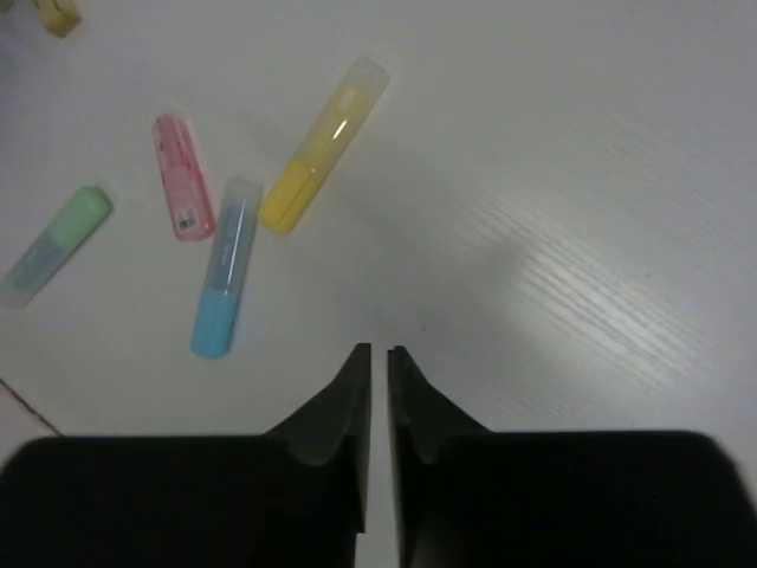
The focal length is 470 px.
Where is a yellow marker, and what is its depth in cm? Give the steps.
Position in the image: (363, 83)
Edges: (269, 227), (377, 63)
Size in pixels = sqrt((377 - 269)^2 + (227 - 63)^2) = 196 px
True size ≈ 11.7 cm
Depth = focal length * true size / size in pixels = 470 * 11.7 / 196 = 28.1 cm
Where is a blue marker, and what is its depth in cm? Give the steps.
Position in the image: (232, 243)
Edges: (207, 358), (245, 180)
Size in pixels = sqrt((245 - 207)^2 + (358 - 180)^2) = 182 px
True size ≈ 11.7 cm
Depth = focal length * true size / size in pixels = 470 * 11.7 / 182 = 30.2 cm
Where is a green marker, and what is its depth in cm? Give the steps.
Position in the image: (83, 213)
Edges: (39, 235), (65, 259)
Size in pixels = sqrt((65 - 39)^2 + (259 - 235)^2) = 35 px
True size ≈ 2.3 cm
Depth = focal length * true size / size in pixels = 470 * 2.3 / 35 = 30.9 cm
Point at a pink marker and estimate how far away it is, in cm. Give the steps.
Position in the image: (191, 210)
Edges: (167, 114), (197, 239)
Size in pixels = sqrt((197 - 167)^2 + (239 - 114)^2) = 129 px
True size ≈ 8.6 cm
Depth = focal length * true size / size in pixels = 470 * 8.6 / 129 = 31.3 cm
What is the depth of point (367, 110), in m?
0.28
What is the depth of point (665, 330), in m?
0.25
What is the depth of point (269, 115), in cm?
29.4
